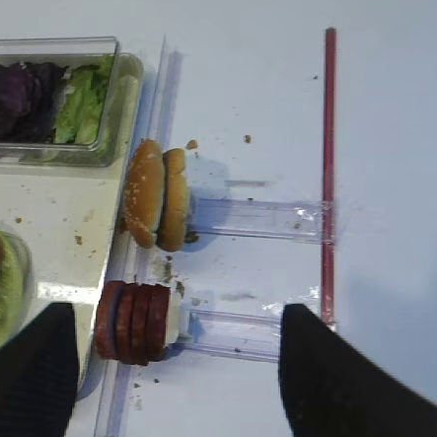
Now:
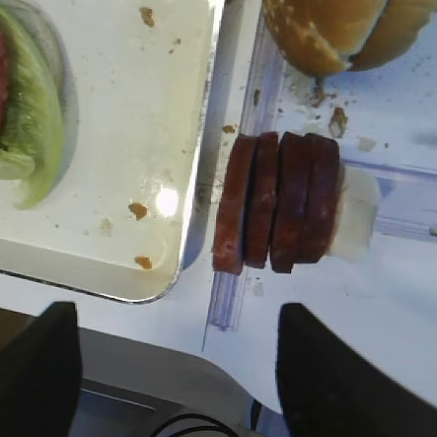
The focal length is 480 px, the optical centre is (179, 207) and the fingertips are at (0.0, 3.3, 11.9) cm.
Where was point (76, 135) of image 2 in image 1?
[29, 305]
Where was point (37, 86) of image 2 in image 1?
[11, 272]
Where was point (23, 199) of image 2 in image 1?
out of view
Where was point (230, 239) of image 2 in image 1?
[103, 321]
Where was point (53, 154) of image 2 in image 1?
[13, 312]
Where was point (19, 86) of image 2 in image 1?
[0, 272]
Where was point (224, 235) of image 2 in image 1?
[101, 319]
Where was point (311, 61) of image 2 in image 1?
[142, 237]
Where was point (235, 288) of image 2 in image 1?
[122, 405]
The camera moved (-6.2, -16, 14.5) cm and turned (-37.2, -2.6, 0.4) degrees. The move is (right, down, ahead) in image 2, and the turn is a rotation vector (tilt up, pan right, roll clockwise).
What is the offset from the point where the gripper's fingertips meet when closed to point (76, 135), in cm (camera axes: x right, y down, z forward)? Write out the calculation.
Same point in image 1: (29, 305)
Lens distortion: small
Corrected for the turn = (29, 305) rotated by (37.2, 2.6, -0.4) degrees = (41, -22)
Parallax in y = -22 - 135 = -157 px
Pixels from centre = -22 - 207 = -229 px
Depth = (focal length * move down - pixels from centre * move ahead) / parallax = (480 * (-16) - (-229) * 14.5) / (-157) = (-7680 - (-3320.5)) / (-157) = -4359.5 / (-157) = 27.8 cm
Right of the camera = (x - centre x) * depth / focal length = (76 - 179) * 27.8 / 480 = -6.0 cm
Down from the camera = (y - centre y) * depth / focal length = (135 - 207) * 27.8 / 480 = -4.2 cm
From the fingertips = (right, down, depth) - fingertips = (-6.0, -4.2, 27.8) - (0.0, 3.3, 11.9) = (-6.0, -7.5, 15.9) cm
If I closed now, would that point be between the fingertips? no
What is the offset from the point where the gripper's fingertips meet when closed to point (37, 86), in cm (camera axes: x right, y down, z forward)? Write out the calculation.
Same point in image 1: (11, 272)
Lens distortion: small
Corrected for the turn = (11, 272) rotated by (37.2, 2.6, -0.4) degrees = (14, -61)
Parallax in y = -61 - 86 = -147 px
Pixels from centre = -61 - 207 = -268 px
Depth = (focal length * move down - pixels from centre * move ahead) / parallax = (480 * (-16) - (-268) * 14.5) / (-147) = (-7680 - (-3886)) / (-147) = -3794 / (-147) = 25.8 cm
Right of the camera ≈ -7.5 cm
Down from the camera ≈ -6.4 cm
From the fingertips = (right, down, depth) - fingertips = (-7.5, -6.4, 25.8) - (0.0, 3.3, 11.9) = (-7.5, -9.7, 13.9) cm
If I closed now, would that point be between the fingertips? no
